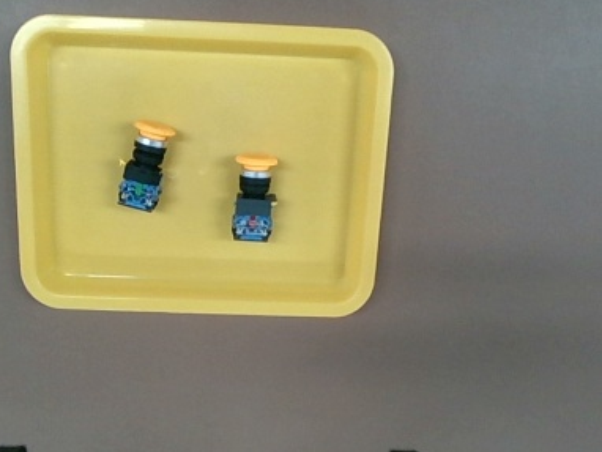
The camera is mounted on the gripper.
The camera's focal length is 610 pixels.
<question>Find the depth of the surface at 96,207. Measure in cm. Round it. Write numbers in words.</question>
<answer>fifty-seven centimetres</answer>
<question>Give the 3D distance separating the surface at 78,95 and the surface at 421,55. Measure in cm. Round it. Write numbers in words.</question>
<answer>thirty-two centimetres</answer>
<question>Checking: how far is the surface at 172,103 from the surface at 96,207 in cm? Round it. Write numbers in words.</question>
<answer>twelve centimetres</answer>
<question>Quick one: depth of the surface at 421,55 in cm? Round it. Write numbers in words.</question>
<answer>fifty-eight centimetres</answer>
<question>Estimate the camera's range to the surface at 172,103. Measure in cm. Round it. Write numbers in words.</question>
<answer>fifty-six centimetres</answer>
